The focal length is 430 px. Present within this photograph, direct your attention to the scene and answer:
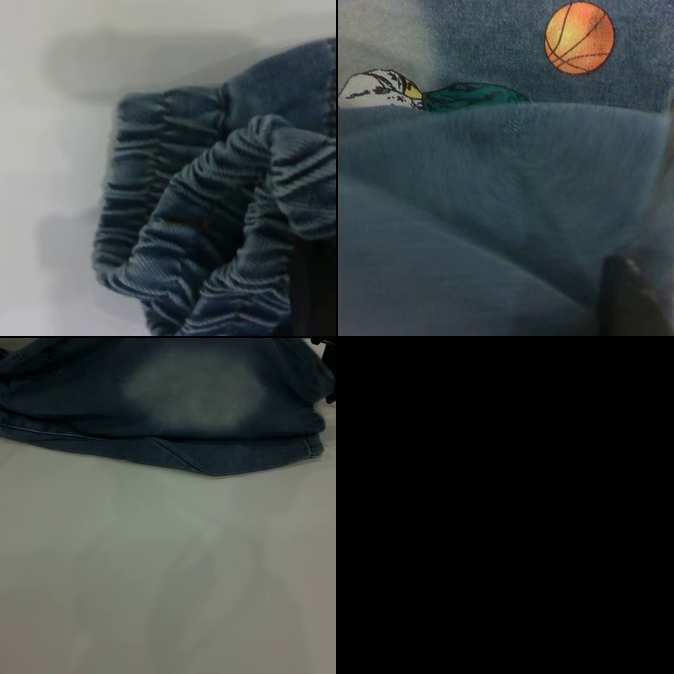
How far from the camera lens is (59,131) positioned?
209 mm

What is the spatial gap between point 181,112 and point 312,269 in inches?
3.95

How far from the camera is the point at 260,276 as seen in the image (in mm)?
142

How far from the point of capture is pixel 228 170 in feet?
0.513

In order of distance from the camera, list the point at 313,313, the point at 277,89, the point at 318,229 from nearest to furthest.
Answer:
the point at 313,313 → the point at 318,229 → the point at 277,89

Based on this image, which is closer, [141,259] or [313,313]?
[313,313]

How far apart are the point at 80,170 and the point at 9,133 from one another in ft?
0.121

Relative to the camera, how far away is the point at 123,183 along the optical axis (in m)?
0.190

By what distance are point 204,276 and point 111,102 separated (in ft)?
0.322

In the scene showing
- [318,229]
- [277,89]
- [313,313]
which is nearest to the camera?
[313,313]

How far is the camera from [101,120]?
0.689ft

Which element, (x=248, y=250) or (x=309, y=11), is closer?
(x=248, y=250)

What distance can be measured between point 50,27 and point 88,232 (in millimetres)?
99

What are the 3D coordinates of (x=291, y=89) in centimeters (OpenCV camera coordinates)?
(5.0, -3.2, 17.3)

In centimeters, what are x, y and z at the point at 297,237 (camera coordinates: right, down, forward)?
(3.9, 2.1, 12.7)

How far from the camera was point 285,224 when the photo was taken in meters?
0.140

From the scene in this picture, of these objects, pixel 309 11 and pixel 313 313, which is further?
pixel 309 11

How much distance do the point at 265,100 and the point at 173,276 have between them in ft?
0.265

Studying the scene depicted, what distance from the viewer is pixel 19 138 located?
0.682 feet

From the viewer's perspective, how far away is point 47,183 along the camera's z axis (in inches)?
8.29

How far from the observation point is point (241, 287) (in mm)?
145

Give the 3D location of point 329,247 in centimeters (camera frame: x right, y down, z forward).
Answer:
(4.5, 2.2, 11.8)

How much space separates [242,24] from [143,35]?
4.9 centimetres
